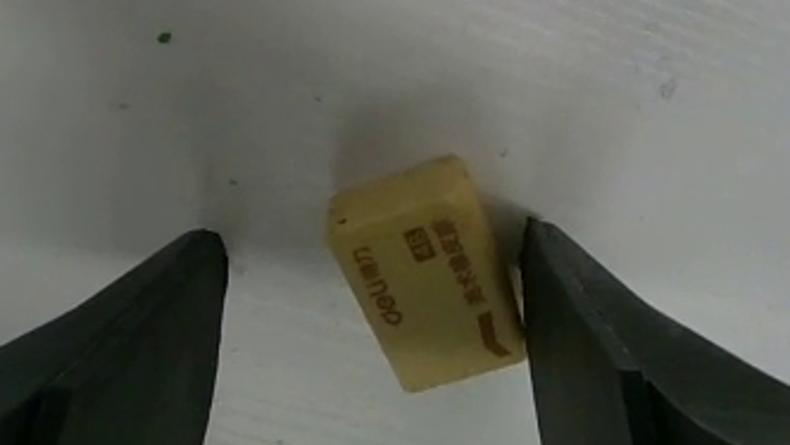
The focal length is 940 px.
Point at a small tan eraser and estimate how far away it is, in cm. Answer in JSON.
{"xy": [412, 239], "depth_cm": 13.8}
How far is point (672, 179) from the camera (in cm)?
14.3
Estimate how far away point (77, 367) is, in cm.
8.9
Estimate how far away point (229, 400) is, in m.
0.167
